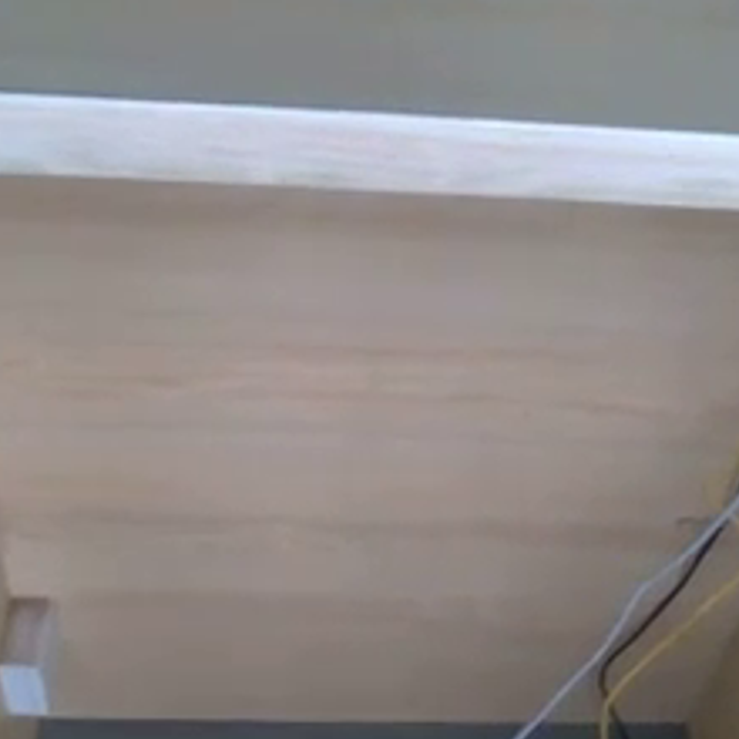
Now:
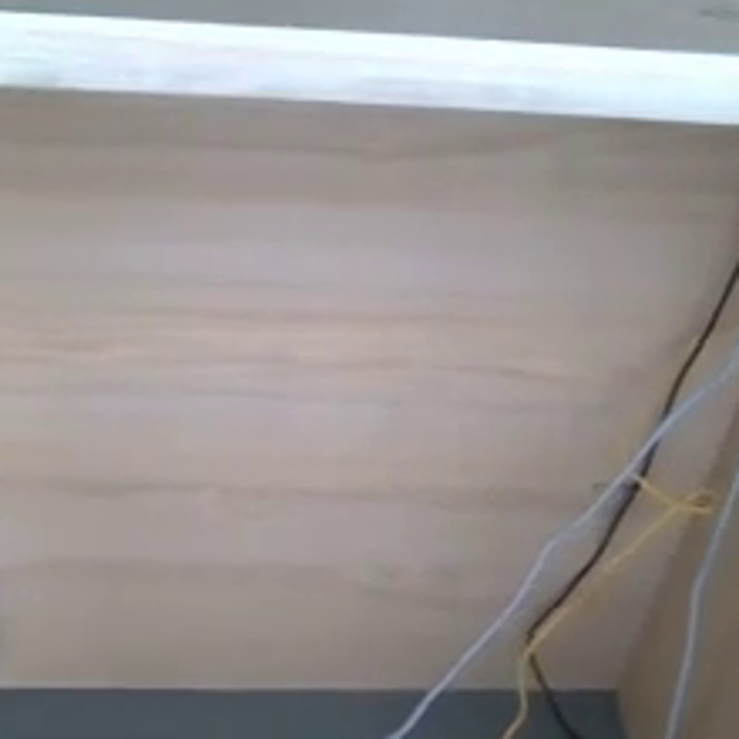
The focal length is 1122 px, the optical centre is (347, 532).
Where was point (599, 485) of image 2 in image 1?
[689, 522]
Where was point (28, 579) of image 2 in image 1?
[97, 609]
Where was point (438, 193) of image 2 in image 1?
[542, 228]
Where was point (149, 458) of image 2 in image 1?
[228, 494]
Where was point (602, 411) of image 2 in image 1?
[696, 447]
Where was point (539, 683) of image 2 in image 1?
[612, 717]
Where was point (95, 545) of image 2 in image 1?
[167, 581]
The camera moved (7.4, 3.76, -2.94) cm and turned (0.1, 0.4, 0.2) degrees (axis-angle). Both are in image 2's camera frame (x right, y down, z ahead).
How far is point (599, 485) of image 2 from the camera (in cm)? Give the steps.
In image 1: (689, 522)
Lens distortion: small
Corrected for the turn = (689, 522) rotated by (-0.1, -0.4, -0.2) degrees = (680, 523)
Disparity in x = 680 - 599 = 81 px
Pixels from centre = 680 - 347 = 333 px
Depth = (focal length · move right - pixels from centre · move ahead) / disparity = (1122 · 7.4 - 333 · (-2.94)) / 81 = (8302.8 - (-979.02)) / 81 = 9281.82 / 81 = 114.6 cm
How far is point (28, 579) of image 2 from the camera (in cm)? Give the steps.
In image 1: (97, 609)
Lens distortion: small
Corrected for the turn = (97, 609) rotated by (-0.1, -0.4, -0.2) degrees = (89, 612)
Disparity in x = 89 - 28 = 61 px
Pixels from centre = 89 - 347 = -258 px
Depth = (focal length · move right - pixels from centre · move ahead) / disparity = (1122 · 7.4 - (-258) · (-2.94)) / 61 = (8302.8 - 758.52) / 61 = 7544.28 / 61 = 123.7 cm
